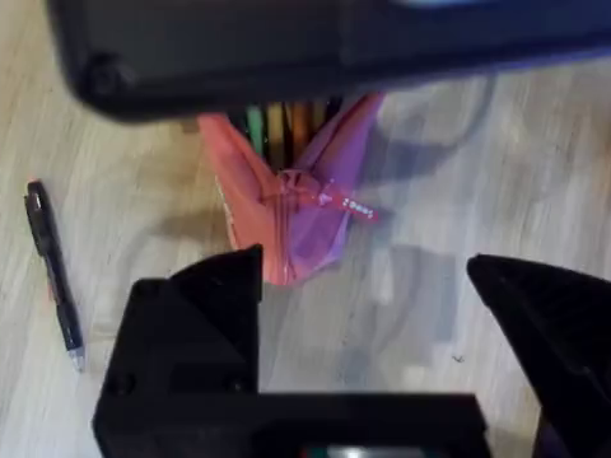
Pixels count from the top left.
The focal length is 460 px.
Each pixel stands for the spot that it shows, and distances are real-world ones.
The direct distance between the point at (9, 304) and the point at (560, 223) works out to 16.3 inches.
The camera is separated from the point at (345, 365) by 13.5 inches.
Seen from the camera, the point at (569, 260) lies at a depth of 14.3 inches.
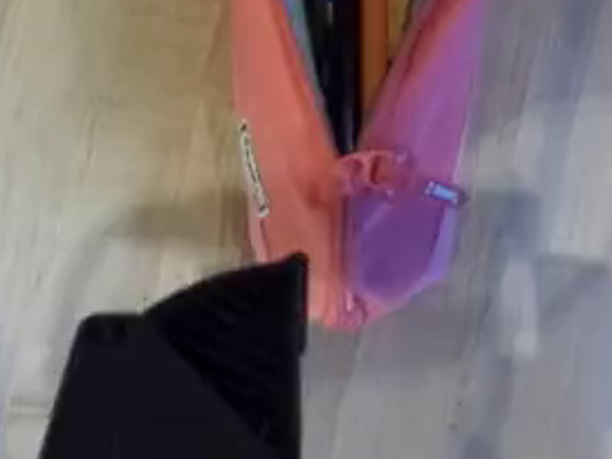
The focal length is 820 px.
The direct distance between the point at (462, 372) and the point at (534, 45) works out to 5.6 inches.
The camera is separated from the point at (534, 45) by 13.9 inches.
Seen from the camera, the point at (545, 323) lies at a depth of 13.5 inches.
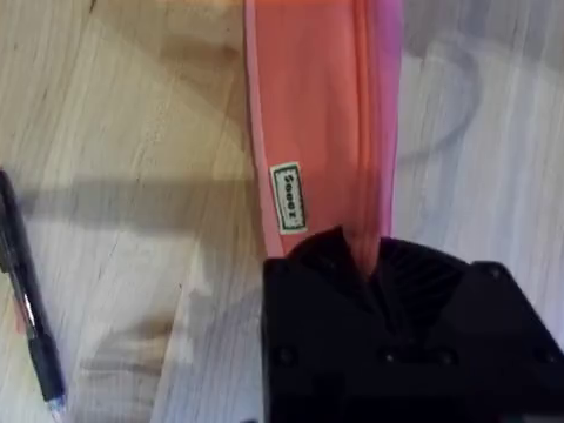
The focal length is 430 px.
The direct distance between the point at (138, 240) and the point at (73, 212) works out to 1.6 inches.
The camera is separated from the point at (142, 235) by 9.7 inches.
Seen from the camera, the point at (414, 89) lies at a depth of 11.5 inches.
